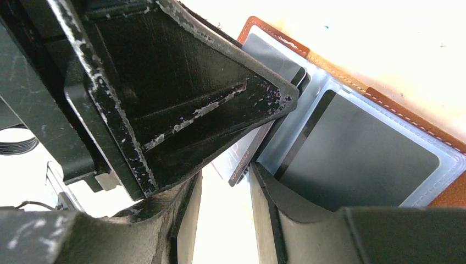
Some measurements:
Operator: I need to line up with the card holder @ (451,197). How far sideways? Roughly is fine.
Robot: Right 0.08 meters
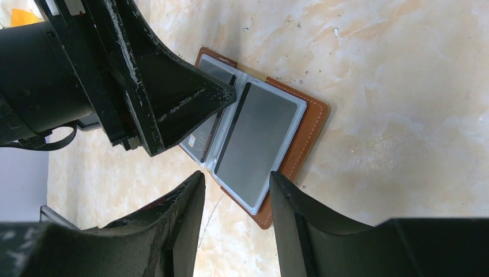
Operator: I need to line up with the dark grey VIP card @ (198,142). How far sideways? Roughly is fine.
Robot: Left 0.04 meters
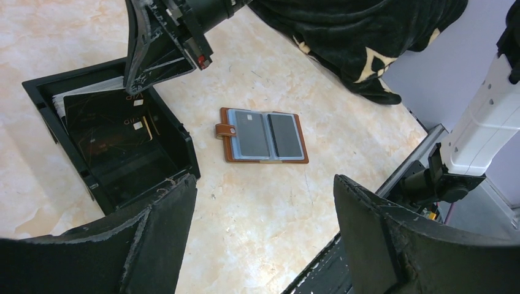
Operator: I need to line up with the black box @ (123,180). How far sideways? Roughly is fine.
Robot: Left 0.18 meters
